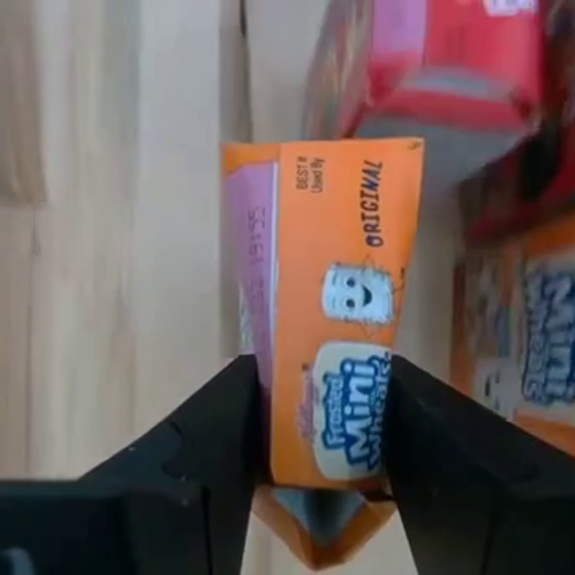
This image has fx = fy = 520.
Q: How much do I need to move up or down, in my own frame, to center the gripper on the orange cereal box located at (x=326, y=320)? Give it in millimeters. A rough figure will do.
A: 21 up
